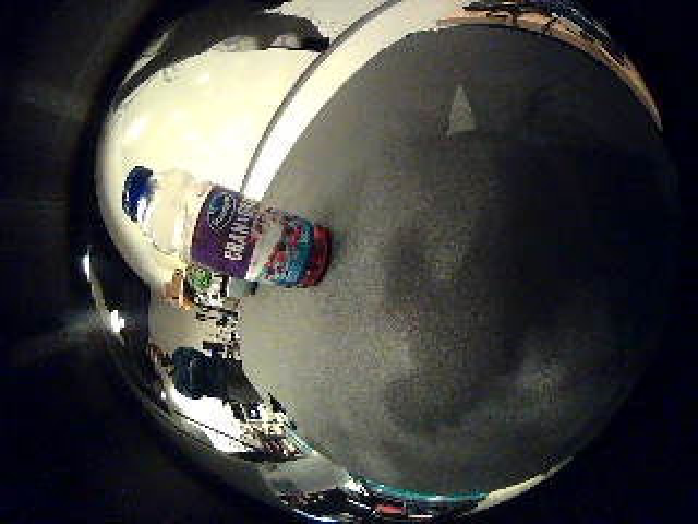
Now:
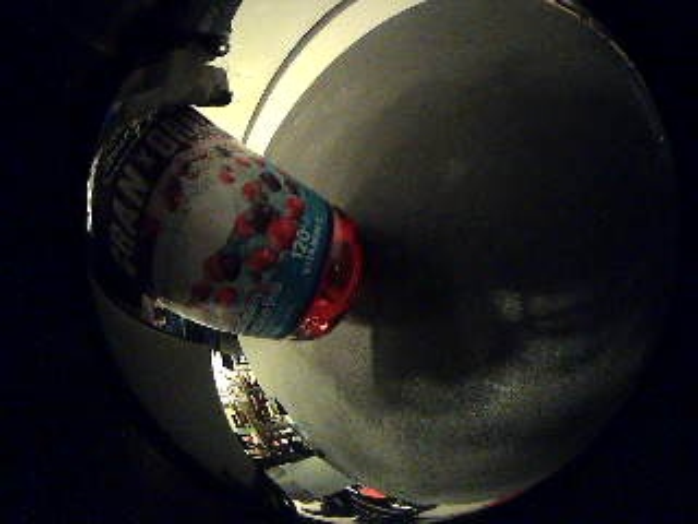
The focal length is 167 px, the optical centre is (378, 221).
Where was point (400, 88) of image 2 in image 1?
[318, 183]
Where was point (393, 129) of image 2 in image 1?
[311, 213]
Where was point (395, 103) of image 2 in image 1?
[314, 195]
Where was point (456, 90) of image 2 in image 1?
[332, 187]
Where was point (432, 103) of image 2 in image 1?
[323, 197]
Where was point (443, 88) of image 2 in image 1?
[329, 186]
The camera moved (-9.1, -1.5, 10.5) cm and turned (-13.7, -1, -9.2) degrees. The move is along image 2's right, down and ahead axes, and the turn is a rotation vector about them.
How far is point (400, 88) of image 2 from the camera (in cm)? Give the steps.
Same point in image 1: (318, 183)
Lens distortion: too large to triangulate
Estimated depth ~ 11.7 cm
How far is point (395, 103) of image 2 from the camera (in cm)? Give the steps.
Same point in image 1: (314, 195)
Lens distortion: too large to triangulate
Estimated depth ~ 11.3 cm
